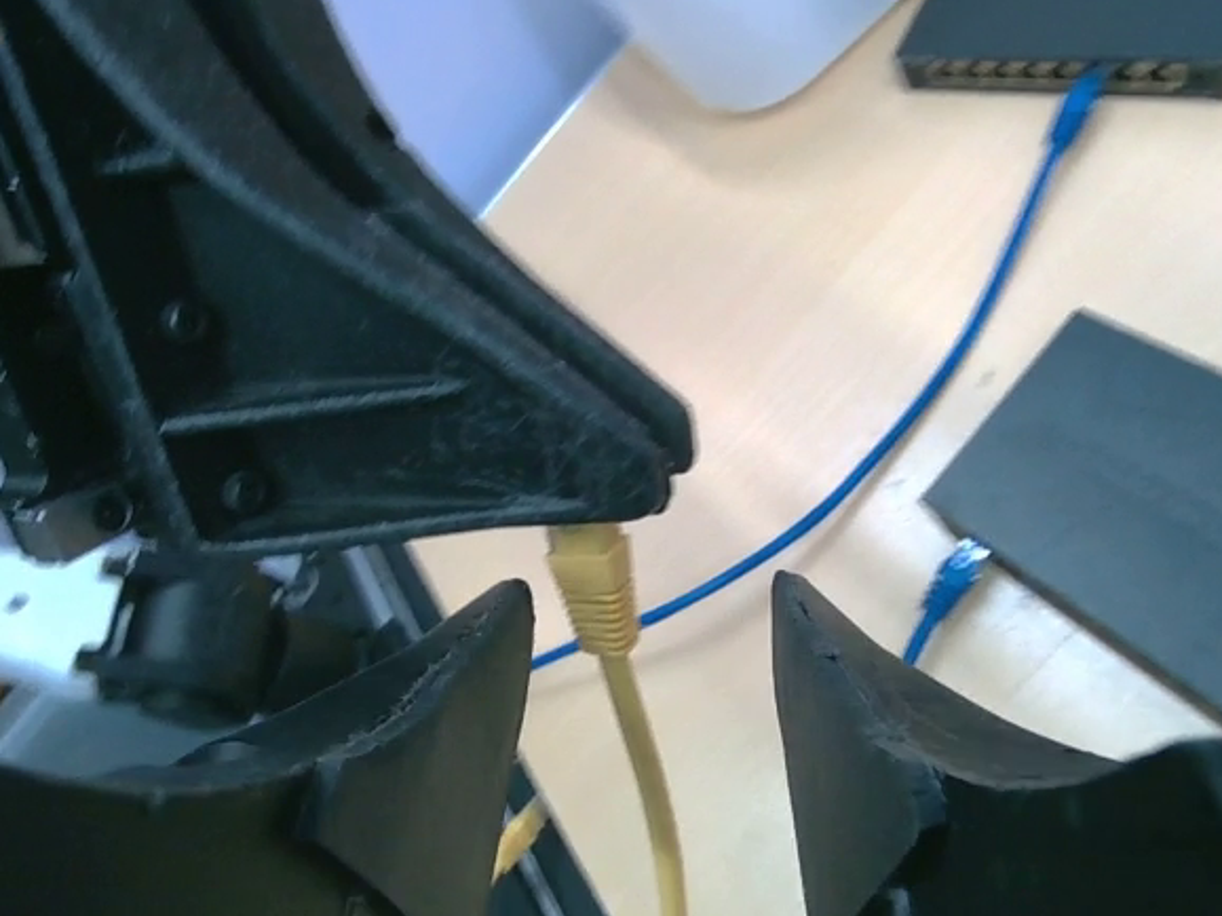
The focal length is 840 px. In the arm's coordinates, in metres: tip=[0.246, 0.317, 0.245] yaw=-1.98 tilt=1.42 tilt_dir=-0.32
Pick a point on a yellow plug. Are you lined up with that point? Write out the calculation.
Yellow plug: pixel (594, 589)
Going straight down, the gripper lands at: (960, 784)
Gap right in the picture ≈ -0.009 m
Gap up in the picture ≈ 0.001 m
Picture right, in the arm's axes = (cos(yaw), sin(yaw)) = (cos(-1.98), sin(-1.98)) = (-0.398, -0.917)
Picture up, in the arm's axes = (-sin(yaw), cos(yaw)) = (0.917, -0.398)
Move = gap right * picture right + gap up * picture up = -0.009 * (-0.398, -0.917) + 0.001 * (0.917, -0.398) = (0.004, 0.008) m
Goal = tip + move = (0.246, 0.317) + (0.004, 0.008) = (0.250, 0.325) m
Distance to move = sqrt(0.004^2 + 0.008^2) = 0.009 m
Lined up (within 0.02 m)? 0.009 < 0.02, so yes
